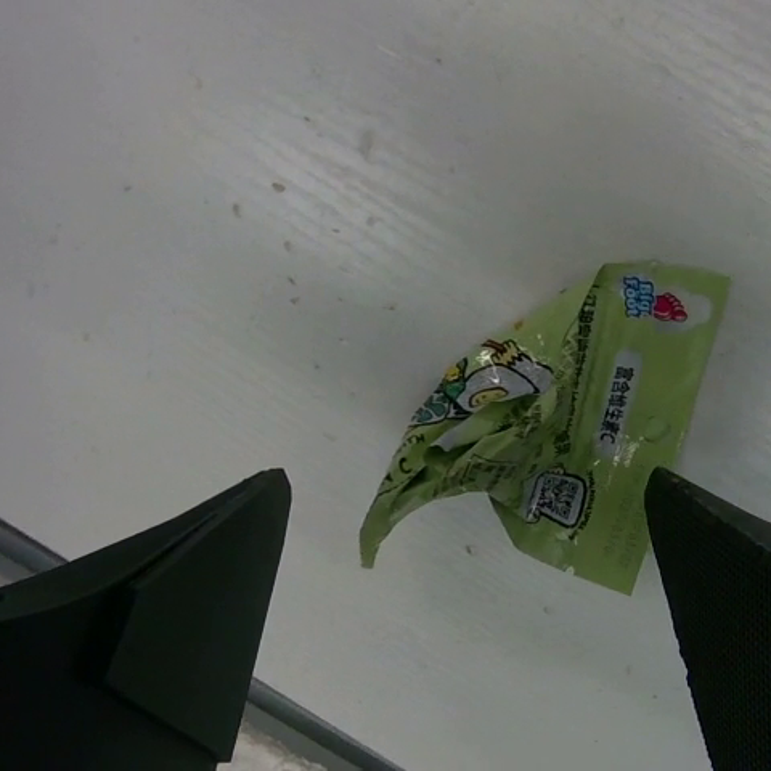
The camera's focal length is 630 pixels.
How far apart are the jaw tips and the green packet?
1.0 inches.
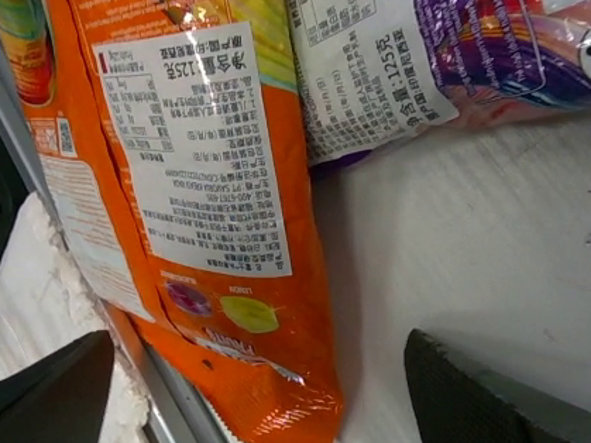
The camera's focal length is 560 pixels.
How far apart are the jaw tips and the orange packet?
3.1 inches.
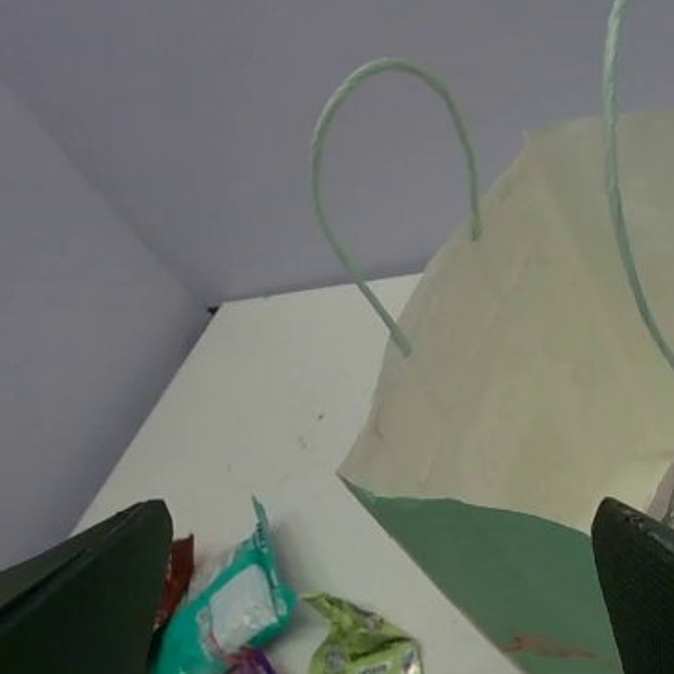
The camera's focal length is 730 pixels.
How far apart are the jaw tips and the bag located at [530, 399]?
10.2 inches.
